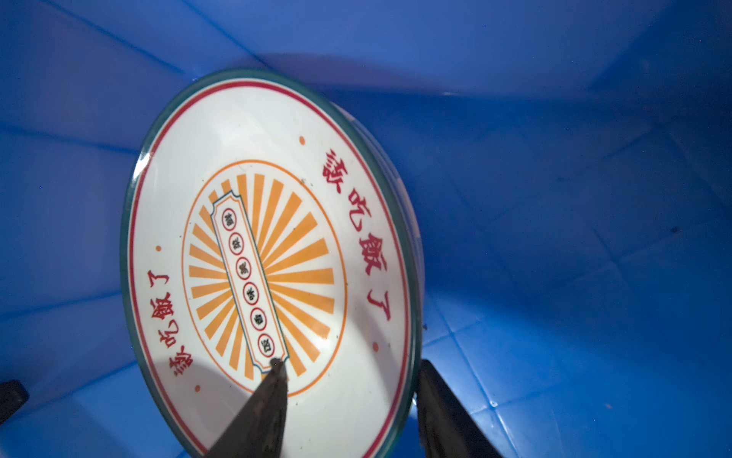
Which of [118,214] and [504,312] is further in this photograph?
[118,214]

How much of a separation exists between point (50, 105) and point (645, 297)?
11.51 inches

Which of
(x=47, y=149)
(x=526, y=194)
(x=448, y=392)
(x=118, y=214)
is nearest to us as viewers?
(x=448, y=392)

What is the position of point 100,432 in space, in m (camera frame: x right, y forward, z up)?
(-0.152, 0.155, -0.116)

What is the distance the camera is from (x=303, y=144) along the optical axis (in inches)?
4.59

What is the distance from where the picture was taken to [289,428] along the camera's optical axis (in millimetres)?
130

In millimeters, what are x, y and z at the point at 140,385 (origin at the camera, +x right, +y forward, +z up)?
(-156, 189, -109)

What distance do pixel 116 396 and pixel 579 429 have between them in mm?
271

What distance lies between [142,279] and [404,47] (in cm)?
20.2

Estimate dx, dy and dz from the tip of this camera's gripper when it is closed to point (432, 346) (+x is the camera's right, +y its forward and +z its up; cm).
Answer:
(4.3, 4.0, -0.8)

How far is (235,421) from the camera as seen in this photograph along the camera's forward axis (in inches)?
2.61

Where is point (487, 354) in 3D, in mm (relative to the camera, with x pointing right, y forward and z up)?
(66, 124, -57)

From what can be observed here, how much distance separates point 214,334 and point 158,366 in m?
0.046

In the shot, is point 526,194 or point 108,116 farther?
point 108,116

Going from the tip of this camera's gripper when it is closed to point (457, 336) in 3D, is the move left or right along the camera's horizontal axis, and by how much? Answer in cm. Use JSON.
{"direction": "right", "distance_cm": 5.4}

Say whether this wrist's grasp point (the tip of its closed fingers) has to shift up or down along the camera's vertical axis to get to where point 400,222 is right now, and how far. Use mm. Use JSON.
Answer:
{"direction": "up", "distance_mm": 52}

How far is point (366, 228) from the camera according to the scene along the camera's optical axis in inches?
4.05

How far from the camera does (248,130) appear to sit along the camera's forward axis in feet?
0.433

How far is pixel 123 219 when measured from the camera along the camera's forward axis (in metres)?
0.170

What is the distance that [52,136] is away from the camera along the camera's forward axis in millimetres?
141

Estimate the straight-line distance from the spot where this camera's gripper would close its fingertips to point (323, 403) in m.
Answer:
0.040

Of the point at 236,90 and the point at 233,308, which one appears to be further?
the point at 233,308

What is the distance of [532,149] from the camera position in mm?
112

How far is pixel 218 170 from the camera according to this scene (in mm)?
148

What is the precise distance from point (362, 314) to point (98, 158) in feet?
0.609

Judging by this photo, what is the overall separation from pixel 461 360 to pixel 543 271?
0.055 metres

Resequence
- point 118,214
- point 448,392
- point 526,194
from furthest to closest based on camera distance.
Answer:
point 118,214
point 526,194
point 448,392
